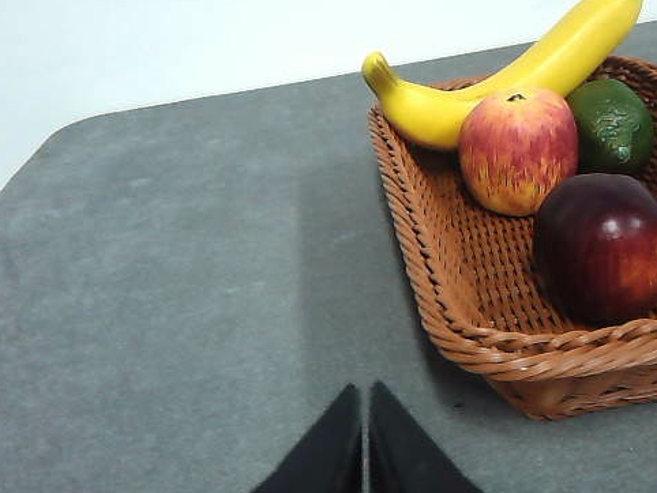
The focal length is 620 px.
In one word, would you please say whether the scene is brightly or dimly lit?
Brightly
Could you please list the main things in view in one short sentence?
A wicker basket holding a banana, a red and yellow fruit, a dark red fruit and a green fruit sits on a grey surface, with dark gripper tips at the bottom.
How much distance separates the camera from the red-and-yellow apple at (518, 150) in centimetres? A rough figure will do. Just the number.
34
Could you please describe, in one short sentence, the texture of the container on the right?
It has a woven, wicker-like texture with a braided rim.
